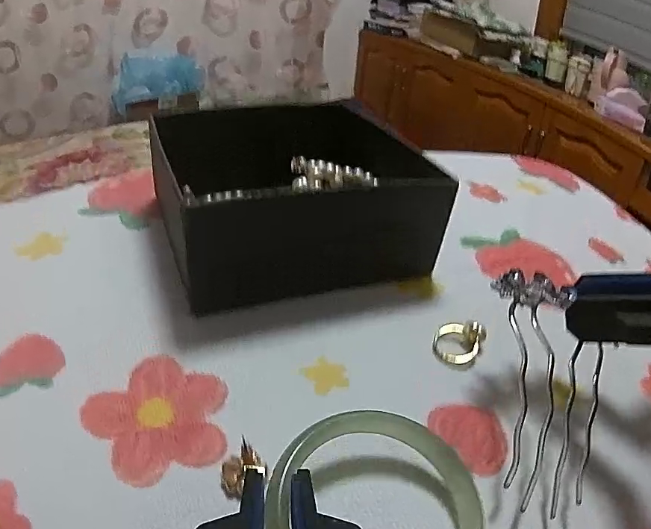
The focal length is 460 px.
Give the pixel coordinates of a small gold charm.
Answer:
(238,471)

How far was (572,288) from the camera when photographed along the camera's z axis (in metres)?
0.176

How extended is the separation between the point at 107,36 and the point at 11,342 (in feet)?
6.425

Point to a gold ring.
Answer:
(458, 344)

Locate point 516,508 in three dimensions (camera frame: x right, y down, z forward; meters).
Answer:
(0.071, 0.083, 0.138)

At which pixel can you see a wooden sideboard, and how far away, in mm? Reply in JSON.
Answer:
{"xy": [540, 109], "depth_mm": 1363}

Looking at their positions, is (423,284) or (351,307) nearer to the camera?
(351,307)

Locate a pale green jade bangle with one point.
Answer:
[372,422]

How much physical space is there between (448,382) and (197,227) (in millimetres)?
119

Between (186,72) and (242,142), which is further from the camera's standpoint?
(186,72)

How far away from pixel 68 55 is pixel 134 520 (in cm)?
204.5

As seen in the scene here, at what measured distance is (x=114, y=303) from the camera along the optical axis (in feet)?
0.653

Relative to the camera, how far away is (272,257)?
0.636 ft

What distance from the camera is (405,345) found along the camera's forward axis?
199 mm

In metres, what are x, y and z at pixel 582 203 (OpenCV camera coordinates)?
(0.246, -0.071, 0.393)

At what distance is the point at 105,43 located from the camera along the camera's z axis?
5.439ft

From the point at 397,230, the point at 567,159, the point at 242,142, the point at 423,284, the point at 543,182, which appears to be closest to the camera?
the point at 397,230

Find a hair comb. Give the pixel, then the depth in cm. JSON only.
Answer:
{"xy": [548, 400], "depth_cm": 18.3}

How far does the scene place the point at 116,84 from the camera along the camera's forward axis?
5.842ft

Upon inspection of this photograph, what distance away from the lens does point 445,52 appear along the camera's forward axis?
1678 mm

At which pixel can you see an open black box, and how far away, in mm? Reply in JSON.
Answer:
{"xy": [316, 251], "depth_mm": 202}

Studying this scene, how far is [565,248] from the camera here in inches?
12.06

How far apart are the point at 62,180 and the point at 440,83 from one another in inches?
57.12
